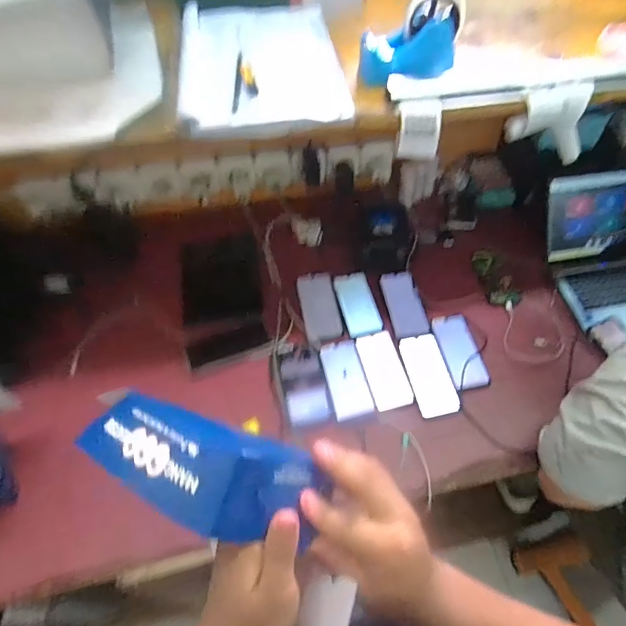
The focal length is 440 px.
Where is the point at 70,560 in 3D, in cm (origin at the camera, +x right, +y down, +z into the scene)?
(-39.7, 41.6, 77.6)

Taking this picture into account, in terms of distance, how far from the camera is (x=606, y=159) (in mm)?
997

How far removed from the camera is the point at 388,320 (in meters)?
0.904

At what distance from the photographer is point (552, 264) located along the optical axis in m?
0.969

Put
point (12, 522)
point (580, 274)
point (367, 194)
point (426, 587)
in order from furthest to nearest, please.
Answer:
point (367, 194), point (580, 274), point (12, 522), point (426, 587)

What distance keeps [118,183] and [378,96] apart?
677 millimetres

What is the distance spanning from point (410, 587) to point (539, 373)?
0.630 meters

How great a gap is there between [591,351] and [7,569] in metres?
1.114

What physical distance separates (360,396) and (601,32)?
755 millimetres

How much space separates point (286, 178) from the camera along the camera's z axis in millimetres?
1065

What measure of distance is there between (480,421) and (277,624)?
1.928ft

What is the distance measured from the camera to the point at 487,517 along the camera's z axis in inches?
51.49

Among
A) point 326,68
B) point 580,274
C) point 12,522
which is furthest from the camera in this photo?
point 580,274

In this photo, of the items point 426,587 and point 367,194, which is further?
point 367,194

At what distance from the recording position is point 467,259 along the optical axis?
39.64 inches

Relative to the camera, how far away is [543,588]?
1173 millimetres

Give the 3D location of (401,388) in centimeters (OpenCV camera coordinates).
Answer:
(17.2, 14.4, 80.6)

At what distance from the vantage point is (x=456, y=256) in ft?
3.351

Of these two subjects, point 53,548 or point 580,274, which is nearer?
point 53,548

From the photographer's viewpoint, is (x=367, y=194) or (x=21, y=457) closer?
(x=21, y=457)

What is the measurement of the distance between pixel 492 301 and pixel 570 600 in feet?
2.862

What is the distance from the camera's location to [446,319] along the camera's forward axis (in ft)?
2.942

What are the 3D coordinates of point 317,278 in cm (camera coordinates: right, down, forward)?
(1.7, -7.4, 97.4)
